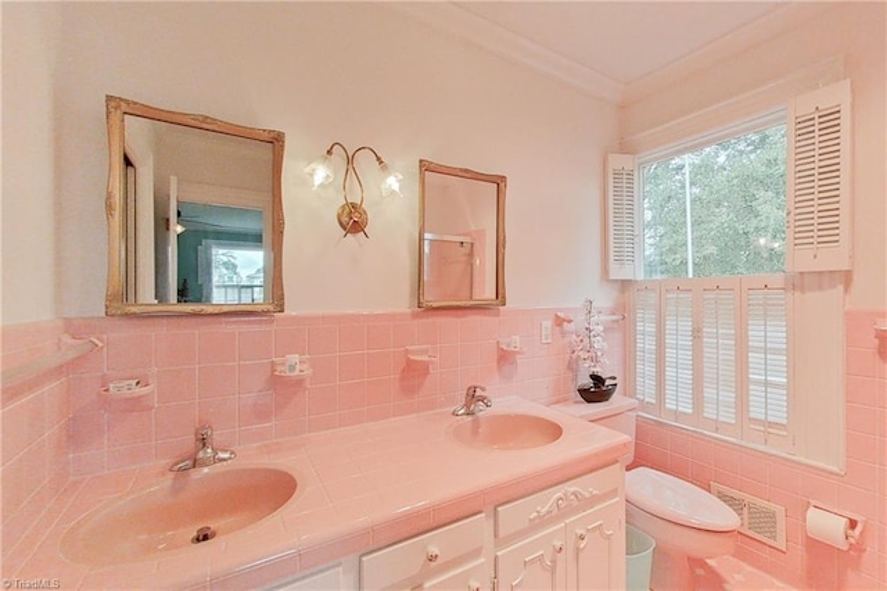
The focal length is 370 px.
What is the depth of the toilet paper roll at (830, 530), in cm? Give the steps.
Opposite edges: (805, 524), (849, 541)
True size ≈ 18.6 cm
Size in the image = √((849 − 805)² + (541 − 524)²) = 47 px
Depth = focal length × true size ÷ size in the image = 370 × 18.6 ÷ 47 = 146.4 cm
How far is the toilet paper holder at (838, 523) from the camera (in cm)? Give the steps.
Opposite edges: (805, 517), (861, 535)
True size ≈ 22.9 cm
Size in the image = √((861 − 805)² + (535 − 517)²) = 59 px
Depth = focal length × true size ÷ size in the image = 370 × 22.9 ÷ 59 = 143.6 cm
